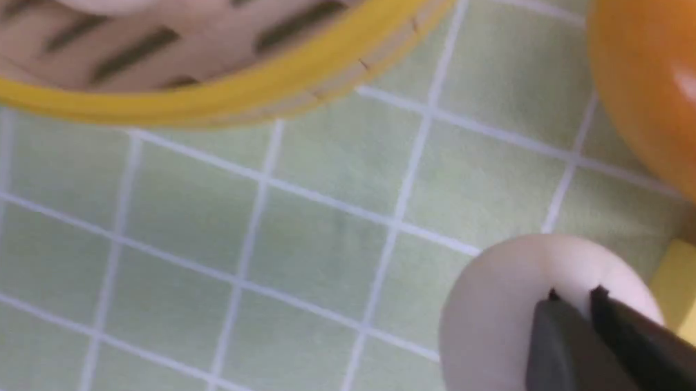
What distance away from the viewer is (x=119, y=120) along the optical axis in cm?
15.6

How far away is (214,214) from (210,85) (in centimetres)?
7.9

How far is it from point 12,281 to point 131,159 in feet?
0.233

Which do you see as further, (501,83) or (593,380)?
(501,83)

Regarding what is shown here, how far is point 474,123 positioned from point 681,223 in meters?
0.070

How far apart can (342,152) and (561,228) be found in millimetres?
75

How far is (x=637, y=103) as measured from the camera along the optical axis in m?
0.165

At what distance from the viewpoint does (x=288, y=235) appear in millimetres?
217

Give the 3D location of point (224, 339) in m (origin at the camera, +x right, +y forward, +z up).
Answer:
(-0.045, 0.228, -0.053)

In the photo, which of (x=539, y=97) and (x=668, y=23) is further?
(x=539, y=97)

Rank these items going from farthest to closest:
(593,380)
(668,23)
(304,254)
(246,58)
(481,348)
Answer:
(304,254)
(246,58)
(668,23)
(481,348)
(593,380)

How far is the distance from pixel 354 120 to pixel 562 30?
6.9 centimetres

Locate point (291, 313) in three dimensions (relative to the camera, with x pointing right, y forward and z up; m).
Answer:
(-0.020, 0.222, -0.042)

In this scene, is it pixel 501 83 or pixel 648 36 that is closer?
pixel 648 36

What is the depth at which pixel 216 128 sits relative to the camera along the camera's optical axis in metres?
0.214

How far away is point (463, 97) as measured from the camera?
0.200m

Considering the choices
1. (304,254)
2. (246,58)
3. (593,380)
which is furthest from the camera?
(304,254)

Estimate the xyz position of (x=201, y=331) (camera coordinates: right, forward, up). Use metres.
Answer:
(-0.054, 0.229, -0.050)

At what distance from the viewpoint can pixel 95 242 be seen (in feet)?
0.751

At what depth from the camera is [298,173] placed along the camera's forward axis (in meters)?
0.212

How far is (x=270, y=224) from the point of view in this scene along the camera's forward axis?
0.714ft

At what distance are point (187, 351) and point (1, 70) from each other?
11.7 cm

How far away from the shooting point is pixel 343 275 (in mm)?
217
